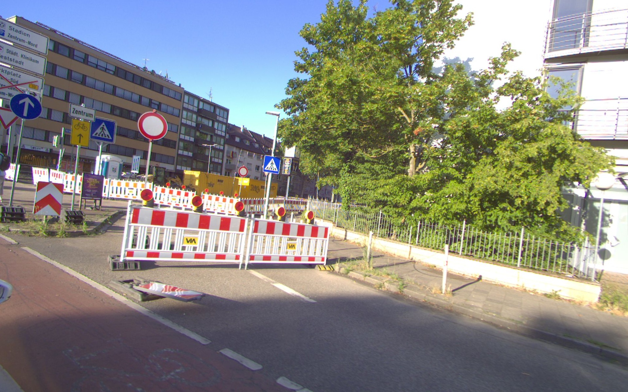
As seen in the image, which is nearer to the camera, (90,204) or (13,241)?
(13,241)

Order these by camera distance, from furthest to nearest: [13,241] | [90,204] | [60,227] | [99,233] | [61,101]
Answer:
1. [61,101]
2. [90,204]
3. [99,233]
4. [60,227]
5. [13,241]

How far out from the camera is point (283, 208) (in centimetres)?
2492

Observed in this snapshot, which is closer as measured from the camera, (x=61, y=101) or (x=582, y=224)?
(x=582, y=224)

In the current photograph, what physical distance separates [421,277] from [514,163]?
13.1 ft

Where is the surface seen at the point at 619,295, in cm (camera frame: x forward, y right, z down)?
(779, 735, 210)

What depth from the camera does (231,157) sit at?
2820 inches

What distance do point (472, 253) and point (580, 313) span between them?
449 centimetres

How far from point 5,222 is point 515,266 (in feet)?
40.3

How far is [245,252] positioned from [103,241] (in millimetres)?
3192

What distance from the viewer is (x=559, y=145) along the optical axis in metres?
7.20

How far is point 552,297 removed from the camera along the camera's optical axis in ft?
23.2

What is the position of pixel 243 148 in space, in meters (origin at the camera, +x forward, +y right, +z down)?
(74.25, -16.60, -12.39)

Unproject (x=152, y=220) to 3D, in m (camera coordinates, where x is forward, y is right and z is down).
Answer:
(5.57, -2.81, 0.26)

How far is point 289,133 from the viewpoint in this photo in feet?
51.5

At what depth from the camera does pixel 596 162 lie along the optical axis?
7161mm

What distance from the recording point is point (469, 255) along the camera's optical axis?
397 inches

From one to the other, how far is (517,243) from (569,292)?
1.78 meters

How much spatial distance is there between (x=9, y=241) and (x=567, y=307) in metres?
11.1

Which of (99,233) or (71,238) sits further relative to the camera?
(99,233)

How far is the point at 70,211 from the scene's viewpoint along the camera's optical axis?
10.9 metres

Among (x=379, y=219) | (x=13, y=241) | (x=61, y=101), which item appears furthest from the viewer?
(x=61, y=101)

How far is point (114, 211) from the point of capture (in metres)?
12.5
